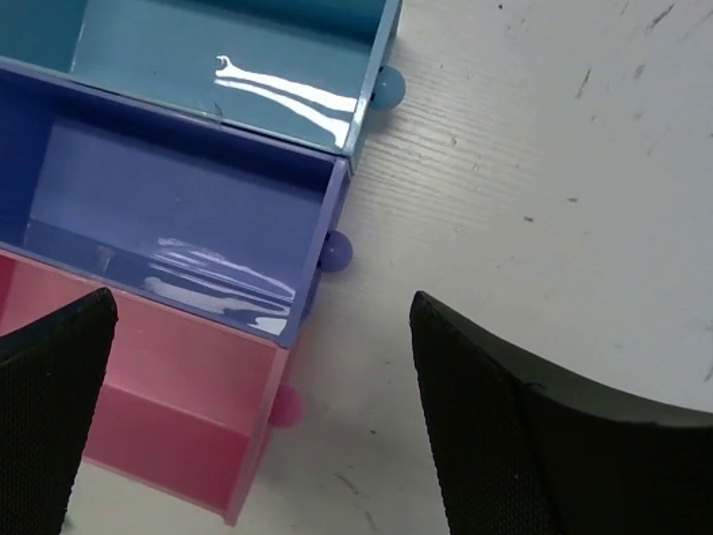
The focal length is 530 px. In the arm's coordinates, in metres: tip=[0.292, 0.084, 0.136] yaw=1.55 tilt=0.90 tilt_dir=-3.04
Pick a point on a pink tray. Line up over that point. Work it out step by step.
Pink tray: at (192, 384)
Going straight down, the gripper lands at: (288, 289)
Offset right in the picture ≈ -0.062 m
Offset up in the picture ≈ -0.057 m
Picture right, in the arm's axes = (cos(yaw), sin(yaw)) = (cos(1.55), sin(1.55)) = (0.021, 1.000)
Picture up, in the arm's axes = (-sin(yaw), cos(yaw)) = (-1.000, 0.021)
Move = offset right × picture right + offset up × picture up = -0.062 × (0.021, 1.000) + (-0.057) × (-1.000, 0.021) = (0.056, -0.063) m
Target = tip + move = (0.292, 0.084) + (0.056, -0.063) = (0.348, 0.021) m
Distance to move = √(0.056² + (-0.063)²) = 0.084 m
Lined up before moving (within 0.02 m)? 0.084 ≥ 0.02, so no
